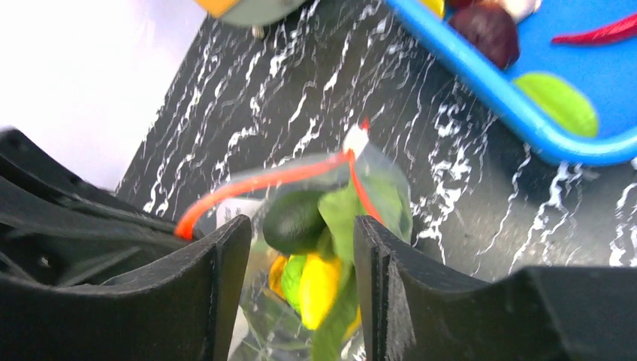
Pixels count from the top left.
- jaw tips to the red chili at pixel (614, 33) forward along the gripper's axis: 24.3 centimetres.
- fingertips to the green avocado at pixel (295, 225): 6.7 centimetres.
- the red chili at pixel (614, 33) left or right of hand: Right.
